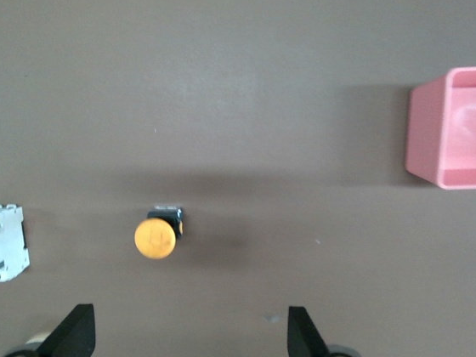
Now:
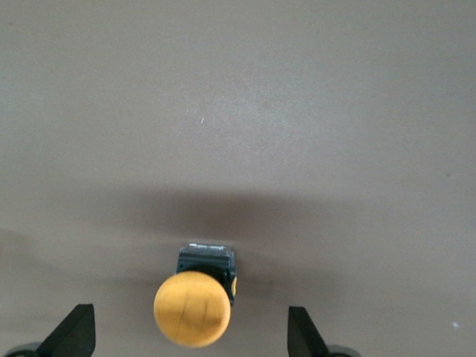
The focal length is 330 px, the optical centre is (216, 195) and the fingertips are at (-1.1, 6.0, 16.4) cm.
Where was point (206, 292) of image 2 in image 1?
[161, 228]
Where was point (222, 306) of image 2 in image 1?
[170, 235]
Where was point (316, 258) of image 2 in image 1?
[233, 209]
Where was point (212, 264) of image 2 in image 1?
[167, 216]
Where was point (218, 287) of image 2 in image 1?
[168, 225]
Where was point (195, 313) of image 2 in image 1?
[156, 239]
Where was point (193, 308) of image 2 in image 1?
[155, 237]
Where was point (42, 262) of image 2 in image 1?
[62, 227]
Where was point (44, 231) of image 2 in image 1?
[62, 207]
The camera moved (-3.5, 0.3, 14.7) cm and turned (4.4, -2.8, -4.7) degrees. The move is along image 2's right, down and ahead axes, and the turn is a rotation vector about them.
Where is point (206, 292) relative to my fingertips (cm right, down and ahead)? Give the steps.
In image 1: (161, 228)
Lens distortion: small
Corrected for the turn = (161, 228) rotated by (-4.4, 2.8, 4.7) degrees = (173, 249)
Disparity in y = 249 - 292 = -43 px
Pixels from centre = 249 - 195 = 54 px
Depth = (focal length * move down - pixels from centre * move ahead) / disparity = (330 * 0.3 - 54 * 14.7) / (-43) = (99 - 793.8) / (-43) = -694.8 / (-43) = 16.2 cm
Right of the camera = (x - centre x) * depth / focal length = (206 - 216) * 16.2 / 330 = -0.5 cm
Down from the camera = (y - centre y) * depth / focal length = (292 - 195) * 16.2 / 330 = 4.8 cm
Offset = (right, down, depth) - fingertips = (-0.5, 4.8, 16.2) - (-1.1, 6.0, 16.4) = (0.6, -1.2, -0.2) cm
Between the fingers? maybe
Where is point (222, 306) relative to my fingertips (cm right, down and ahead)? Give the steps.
In image 1: (170, 235)
Lens distortion: small
Corrected for the turn = (170, 235) rotated by (-4.4, 2.8, 4.7) degrees = (182, 257)
Disparity in y = 257 - 306 = -49 px
Pixels from centre = 257 - 195 = 62 px
Depth = (focal length * move down - pixels from centre * move ahead) / disparity = (330 * 0.3 - 62 * 14.7) / (-49) = (99 - 911.4) / (-49) = -812.4 / (-49) = 16.6 cm
Right of the camera = (x - centre x) * depth / focal length = (222 - 216) * 16.6 / 330 = 0.3 cm
Down from the camera = (y - centre y) * depth / focal length = (306 - 195) * 16.6 / 330 = 5.6 cm
Offset = (right, down, depth) - fingertips = (0.3, 5.6, 16.6) - (-1.1, 6.0, 16.4) = (1.4, -0.4, 0.2) cm
Between the fingers? yes
